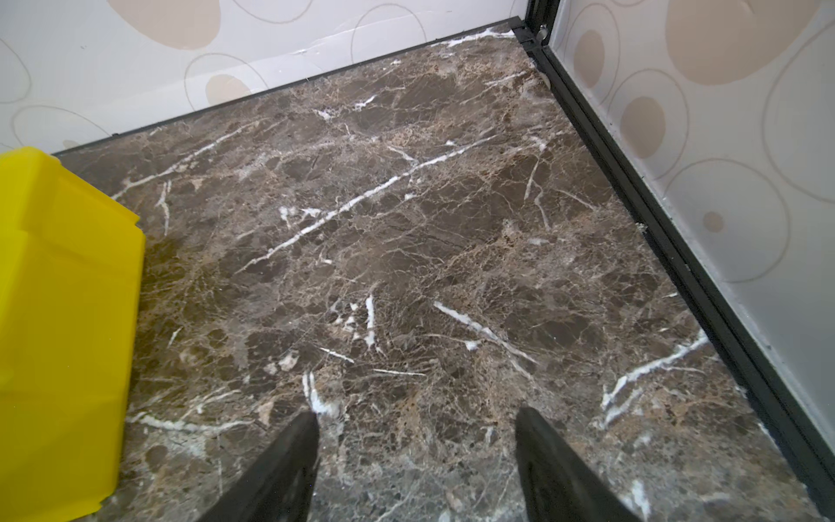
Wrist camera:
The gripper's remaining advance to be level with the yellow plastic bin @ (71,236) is 14.0 centimetres.
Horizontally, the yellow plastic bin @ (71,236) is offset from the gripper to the left.
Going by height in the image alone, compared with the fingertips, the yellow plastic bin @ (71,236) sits higher.
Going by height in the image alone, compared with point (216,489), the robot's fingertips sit higher.
